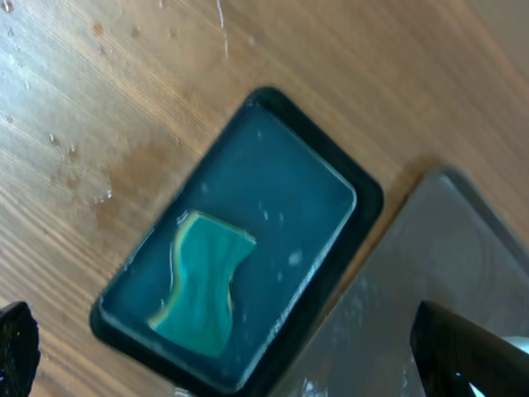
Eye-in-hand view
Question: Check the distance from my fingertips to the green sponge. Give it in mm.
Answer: Distance is 283 millimetres.

